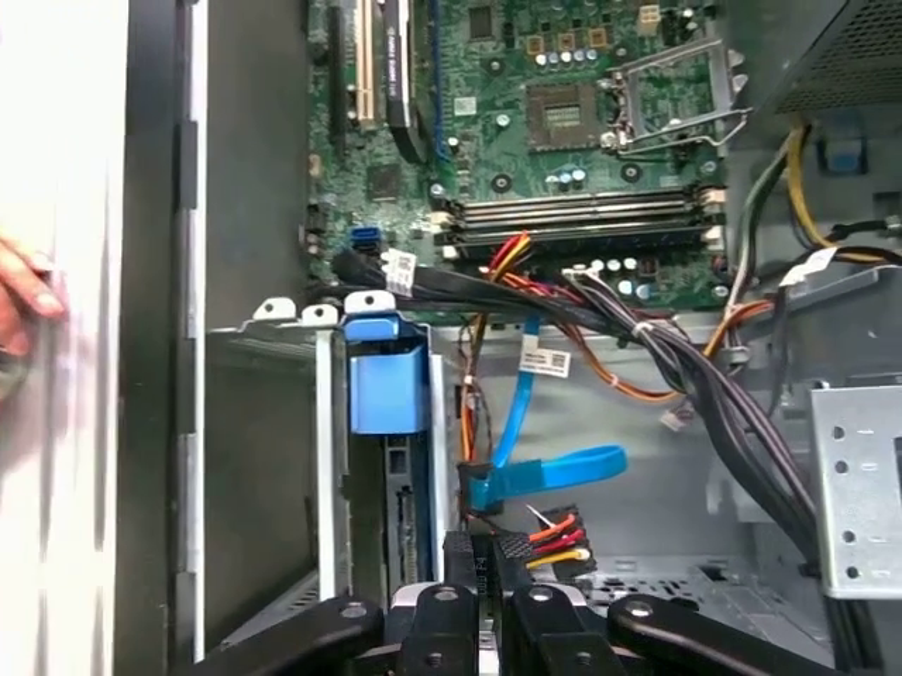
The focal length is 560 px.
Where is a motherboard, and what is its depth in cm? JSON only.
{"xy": [474, 123], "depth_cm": 33.8}
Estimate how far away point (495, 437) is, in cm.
33.4
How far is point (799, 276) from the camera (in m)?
0.23
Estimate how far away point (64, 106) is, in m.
0.40
